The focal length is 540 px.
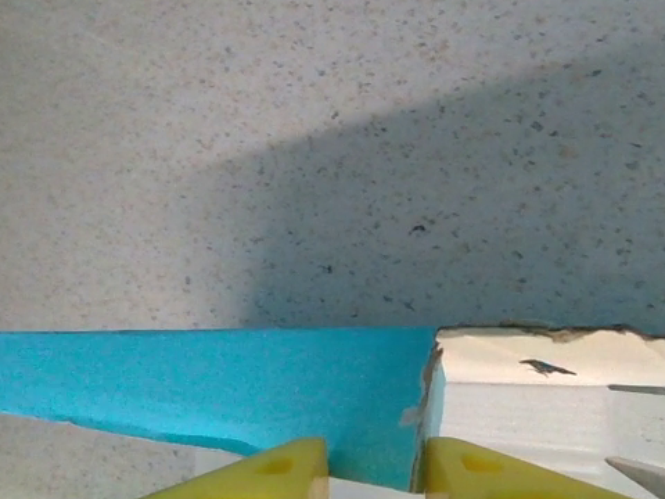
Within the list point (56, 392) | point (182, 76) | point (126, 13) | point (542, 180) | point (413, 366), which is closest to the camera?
point (413, 366)

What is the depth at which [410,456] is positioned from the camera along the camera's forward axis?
9.1cm

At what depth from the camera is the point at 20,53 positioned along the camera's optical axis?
520 millimetres

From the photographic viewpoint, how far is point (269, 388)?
0.378 feet

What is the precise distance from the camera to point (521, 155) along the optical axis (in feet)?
0.71

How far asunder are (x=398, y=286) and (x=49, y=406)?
0.474 ft

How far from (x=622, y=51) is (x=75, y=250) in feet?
1.28

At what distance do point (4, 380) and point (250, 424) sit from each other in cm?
11.1

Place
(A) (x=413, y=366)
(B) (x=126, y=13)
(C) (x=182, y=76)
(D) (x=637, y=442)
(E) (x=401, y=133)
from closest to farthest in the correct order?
(A) (x=413, y=366) < (D) (x=637, y=442) < (E) (x=401, y=133) < (C) (x=182, y=76) < (B) (x=126, y=13)

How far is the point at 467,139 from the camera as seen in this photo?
0.759ft

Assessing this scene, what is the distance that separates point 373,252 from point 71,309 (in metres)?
0.28

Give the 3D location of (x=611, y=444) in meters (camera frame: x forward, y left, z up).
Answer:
(0.185, -0.100, -0.070)

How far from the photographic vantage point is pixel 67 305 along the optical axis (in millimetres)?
428

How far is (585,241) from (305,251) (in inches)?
5.43

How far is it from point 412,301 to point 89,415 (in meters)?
0.14

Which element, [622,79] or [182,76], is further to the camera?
[182,76]

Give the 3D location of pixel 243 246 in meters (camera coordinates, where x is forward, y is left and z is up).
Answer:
(0.312, 0.050, 0.002)

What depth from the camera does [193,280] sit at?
1.103 ft

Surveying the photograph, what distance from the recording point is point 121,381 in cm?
14.4

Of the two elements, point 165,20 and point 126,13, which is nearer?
point 165,20

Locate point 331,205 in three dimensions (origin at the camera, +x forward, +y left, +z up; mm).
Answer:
(275, 0, 22)

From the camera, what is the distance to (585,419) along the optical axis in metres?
0.19
